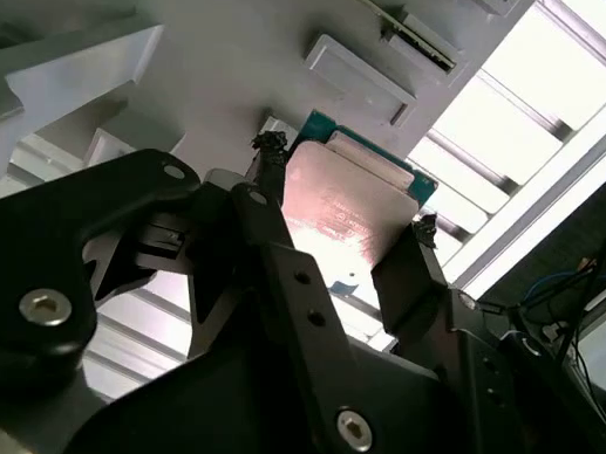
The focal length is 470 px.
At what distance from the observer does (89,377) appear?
36.8cm

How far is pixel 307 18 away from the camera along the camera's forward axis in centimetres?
22.5

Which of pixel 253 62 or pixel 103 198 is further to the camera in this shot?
pixel 253 62

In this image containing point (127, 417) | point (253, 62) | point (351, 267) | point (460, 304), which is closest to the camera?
point (127, 417)

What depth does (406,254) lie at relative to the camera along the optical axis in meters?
0.145

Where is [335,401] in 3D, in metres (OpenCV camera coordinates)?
(0.005, 0.024, 0.064)

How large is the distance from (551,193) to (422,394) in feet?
0.751

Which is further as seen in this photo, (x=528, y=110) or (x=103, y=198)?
(x=528, y=110)

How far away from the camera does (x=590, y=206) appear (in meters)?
1.189

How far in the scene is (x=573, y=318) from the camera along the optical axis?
1040 millimetres

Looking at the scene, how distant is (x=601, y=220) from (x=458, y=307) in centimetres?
132.3

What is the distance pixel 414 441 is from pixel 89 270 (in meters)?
0.065

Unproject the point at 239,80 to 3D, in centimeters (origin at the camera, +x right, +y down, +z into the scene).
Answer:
(-3.3, -7.6, 24.1)

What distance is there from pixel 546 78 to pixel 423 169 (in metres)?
0.077

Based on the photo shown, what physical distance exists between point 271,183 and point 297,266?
1.77 inches

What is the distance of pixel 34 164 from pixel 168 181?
0.223 metres

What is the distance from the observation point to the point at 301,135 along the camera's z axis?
0.445 ft

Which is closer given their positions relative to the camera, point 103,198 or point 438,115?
point 103,198

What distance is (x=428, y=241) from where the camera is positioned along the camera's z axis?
14.2cm

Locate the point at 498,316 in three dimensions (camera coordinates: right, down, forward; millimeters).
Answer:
(521, 239, 1227)

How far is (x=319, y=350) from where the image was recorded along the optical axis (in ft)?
0.236

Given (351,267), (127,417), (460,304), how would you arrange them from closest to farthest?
(127,417) < (460,304) < (351,267)

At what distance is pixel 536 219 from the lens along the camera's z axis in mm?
278
